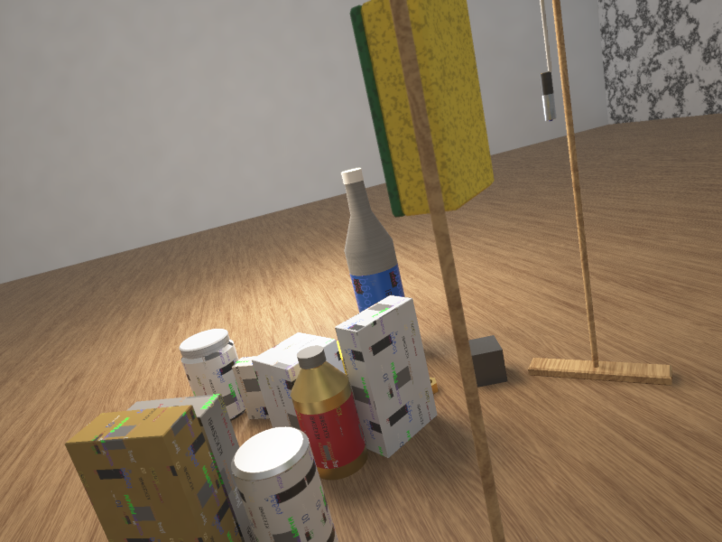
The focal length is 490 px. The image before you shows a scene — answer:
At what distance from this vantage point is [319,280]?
1.33 meters

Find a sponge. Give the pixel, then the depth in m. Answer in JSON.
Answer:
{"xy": [442, 98], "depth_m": 0.244}

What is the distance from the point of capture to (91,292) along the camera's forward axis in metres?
1.91

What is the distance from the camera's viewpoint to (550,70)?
465mm

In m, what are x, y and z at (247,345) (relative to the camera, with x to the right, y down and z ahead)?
(-0.227, 0.149, 0.989)

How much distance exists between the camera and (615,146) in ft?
7.92

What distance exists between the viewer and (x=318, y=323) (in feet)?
3.33

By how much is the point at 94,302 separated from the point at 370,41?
5.773 feet

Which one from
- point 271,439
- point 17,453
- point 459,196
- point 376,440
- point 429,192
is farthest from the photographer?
point 17,453

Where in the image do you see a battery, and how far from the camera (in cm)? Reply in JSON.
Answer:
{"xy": [548, 96], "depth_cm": 47.1}

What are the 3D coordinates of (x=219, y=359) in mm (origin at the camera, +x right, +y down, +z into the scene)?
(-198, 123, 691)

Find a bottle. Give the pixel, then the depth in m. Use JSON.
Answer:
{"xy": [328, 415], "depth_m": 0.520}

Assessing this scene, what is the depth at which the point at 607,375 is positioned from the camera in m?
0.60

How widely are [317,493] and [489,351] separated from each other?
1.038 feet

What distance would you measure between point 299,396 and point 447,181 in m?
0.34

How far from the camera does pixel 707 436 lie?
47.8cm

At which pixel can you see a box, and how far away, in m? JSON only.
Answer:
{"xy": [387, 373], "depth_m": 0.548}

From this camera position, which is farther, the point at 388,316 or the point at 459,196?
the point at 388,316

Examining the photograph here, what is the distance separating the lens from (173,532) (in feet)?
1.22

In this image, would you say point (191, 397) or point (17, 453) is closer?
point (191, 397)

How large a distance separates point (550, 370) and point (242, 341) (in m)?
0.62
